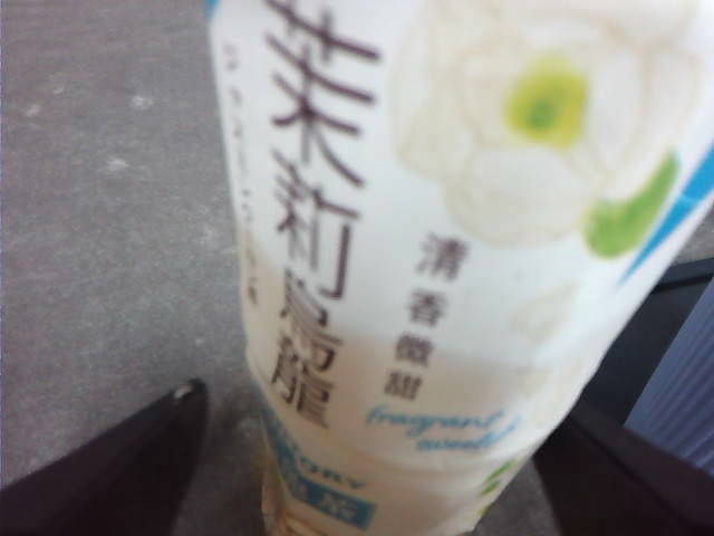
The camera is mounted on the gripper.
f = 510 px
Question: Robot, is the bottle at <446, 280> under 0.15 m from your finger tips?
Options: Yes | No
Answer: Yes

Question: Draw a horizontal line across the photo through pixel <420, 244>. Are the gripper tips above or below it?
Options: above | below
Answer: below

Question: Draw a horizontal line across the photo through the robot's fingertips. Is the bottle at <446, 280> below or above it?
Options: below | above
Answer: above

